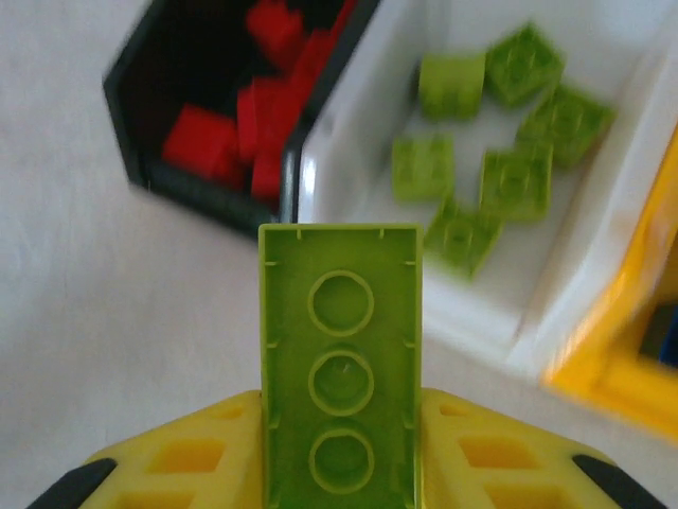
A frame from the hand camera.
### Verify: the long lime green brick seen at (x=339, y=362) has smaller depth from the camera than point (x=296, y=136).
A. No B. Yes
B

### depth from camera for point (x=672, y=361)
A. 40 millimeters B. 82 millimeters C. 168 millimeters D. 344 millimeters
C

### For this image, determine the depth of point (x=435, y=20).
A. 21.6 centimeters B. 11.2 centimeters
A

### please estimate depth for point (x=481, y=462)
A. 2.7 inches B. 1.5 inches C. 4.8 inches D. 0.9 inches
A

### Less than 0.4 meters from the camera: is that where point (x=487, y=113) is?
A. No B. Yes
B

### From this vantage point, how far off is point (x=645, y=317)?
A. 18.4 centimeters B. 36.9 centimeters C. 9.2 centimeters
A

